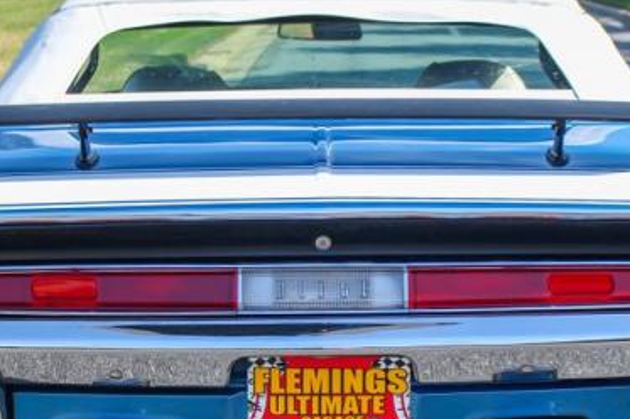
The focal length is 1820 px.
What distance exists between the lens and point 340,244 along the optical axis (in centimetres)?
379

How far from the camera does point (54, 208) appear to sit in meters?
3.80

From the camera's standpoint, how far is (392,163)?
394 centimetres

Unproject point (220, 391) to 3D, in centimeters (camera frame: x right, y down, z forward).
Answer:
(-20, 38, 380)

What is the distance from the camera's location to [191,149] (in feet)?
13.4

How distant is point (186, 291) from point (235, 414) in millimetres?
279

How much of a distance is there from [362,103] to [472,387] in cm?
94

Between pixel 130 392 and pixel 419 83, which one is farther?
pixel 419 83

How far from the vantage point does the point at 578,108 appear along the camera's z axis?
432cm

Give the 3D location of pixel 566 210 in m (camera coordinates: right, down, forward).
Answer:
(0.52, 0.00, 3.79)

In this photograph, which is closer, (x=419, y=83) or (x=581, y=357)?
(x=581, y=357)

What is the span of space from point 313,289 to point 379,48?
23.7 m

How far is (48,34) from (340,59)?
18.8 m

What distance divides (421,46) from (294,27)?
22.6 metres

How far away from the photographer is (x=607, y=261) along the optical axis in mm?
3854

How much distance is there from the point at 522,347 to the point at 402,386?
10.3 inches

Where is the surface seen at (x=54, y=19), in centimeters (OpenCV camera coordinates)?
(-78, -57, 550)

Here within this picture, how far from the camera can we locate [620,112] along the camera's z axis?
170 inches

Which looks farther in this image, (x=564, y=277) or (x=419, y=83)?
(x=419, y=83)

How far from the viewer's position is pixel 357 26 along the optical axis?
5.40 metres

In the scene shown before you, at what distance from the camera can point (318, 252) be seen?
3794 millimetres
